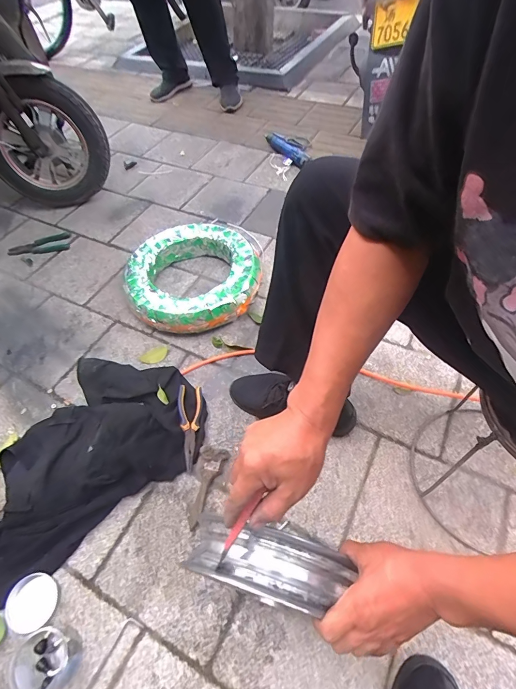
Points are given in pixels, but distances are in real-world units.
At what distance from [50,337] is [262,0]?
2.429m

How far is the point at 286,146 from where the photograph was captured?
148.4cm

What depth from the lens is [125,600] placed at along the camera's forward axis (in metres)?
0.631

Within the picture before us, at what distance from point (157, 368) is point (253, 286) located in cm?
33.2

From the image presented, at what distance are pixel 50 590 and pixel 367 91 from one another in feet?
5.240

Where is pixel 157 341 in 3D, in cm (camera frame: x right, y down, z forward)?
(-26.6, -0.8, 95.2)

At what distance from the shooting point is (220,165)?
1449 mm

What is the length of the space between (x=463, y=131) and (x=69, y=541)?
825mm

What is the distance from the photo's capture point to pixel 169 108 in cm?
169.7

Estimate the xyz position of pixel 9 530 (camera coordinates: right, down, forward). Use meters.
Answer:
(-0.468, 0.350, 0.680)

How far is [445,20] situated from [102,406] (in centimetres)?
82.5

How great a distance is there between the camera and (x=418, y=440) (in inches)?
30.37

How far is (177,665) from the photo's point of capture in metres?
0.573

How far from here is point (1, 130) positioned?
3.502 ft

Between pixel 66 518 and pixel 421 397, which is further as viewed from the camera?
pixel 421 397

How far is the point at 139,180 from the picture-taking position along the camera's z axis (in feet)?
4.565

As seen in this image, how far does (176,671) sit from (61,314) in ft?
2.815

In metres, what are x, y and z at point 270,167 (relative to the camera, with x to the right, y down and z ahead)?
(0.050, -0.689, 1.411)

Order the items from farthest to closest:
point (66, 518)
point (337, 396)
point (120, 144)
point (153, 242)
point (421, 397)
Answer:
point (120, 144) > point (153, 242) > point (421, 397) > point (66, 518) > point (337, 396)

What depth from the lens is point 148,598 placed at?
633 millimetres

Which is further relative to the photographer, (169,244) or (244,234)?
(244,234)

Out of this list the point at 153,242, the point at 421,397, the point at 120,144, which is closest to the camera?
the point at 421,397

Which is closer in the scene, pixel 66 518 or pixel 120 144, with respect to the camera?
pixel 66 518
